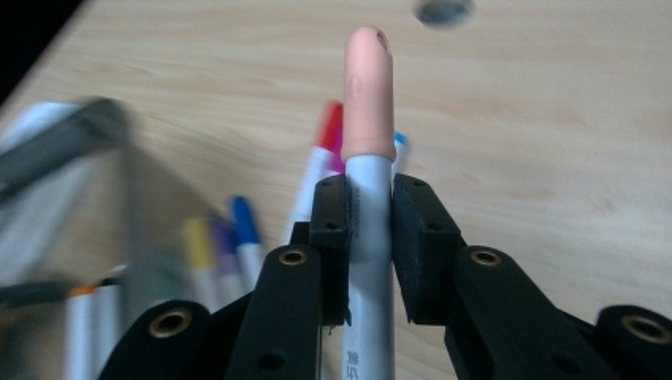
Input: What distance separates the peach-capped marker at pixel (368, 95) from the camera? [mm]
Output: 125
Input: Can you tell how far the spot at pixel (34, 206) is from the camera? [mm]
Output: 371
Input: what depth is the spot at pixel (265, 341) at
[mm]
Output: 53
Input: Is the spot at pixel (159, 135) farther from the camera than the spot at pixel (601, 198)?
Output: yes
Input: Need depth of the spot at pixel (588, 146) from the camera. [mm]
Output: 226
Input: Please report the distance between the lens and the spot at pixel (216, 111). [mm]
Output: 346
